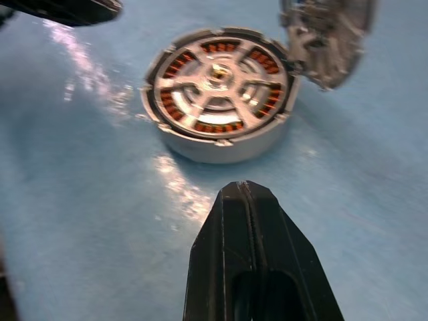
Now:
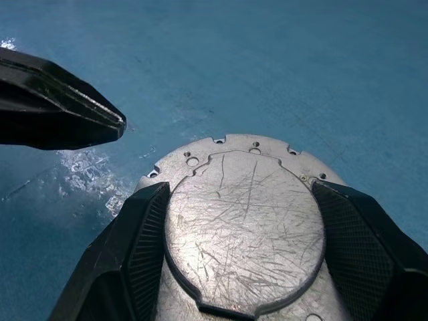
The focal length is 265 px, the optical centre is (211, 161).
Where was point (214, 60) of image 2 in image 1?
out of view
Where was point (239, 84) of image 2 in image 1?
out of view
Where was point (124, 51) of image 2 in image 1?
out of view
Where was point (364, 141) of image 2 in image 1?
hidden
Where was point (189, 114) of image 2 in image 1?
[182, 20]
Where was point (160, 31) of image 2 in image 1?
out of view
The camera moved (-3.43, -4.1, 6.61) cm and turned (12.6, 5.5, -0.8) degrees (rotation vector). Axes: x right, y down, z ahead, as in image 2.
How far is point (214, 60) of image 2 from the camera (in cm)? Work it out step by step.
Same point in image 1: out of view, so can't triangulate
Depth by eye: about 25.1 cm
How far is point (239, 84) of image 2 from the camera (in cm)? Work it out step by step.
Same point in image 1: out of view, so can't triangulate
Depth by eye: about 22.9 cm
